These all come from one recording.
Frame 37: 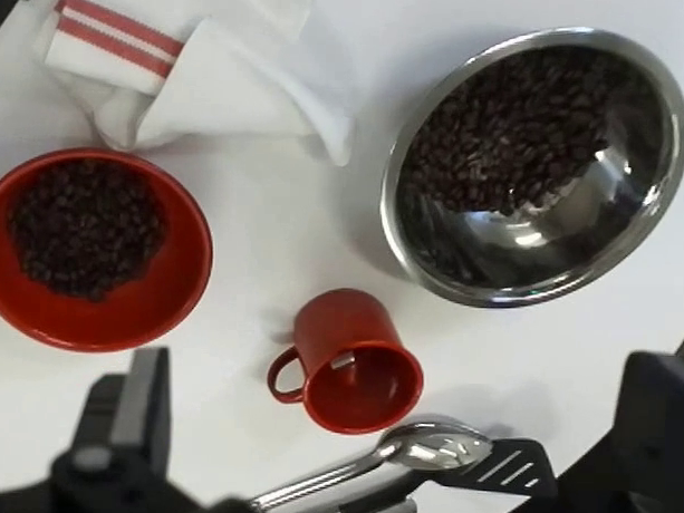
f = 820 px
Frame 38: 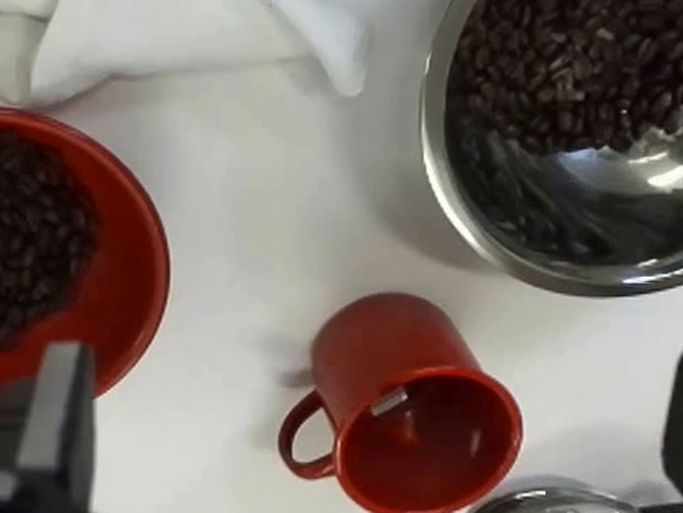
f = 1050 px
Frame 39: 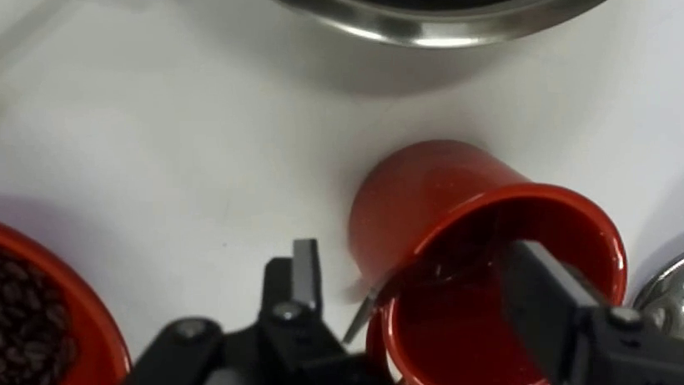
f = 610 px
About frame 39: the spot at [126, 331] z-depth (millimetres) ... 281
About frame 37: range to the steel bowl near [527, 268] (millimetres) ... 642
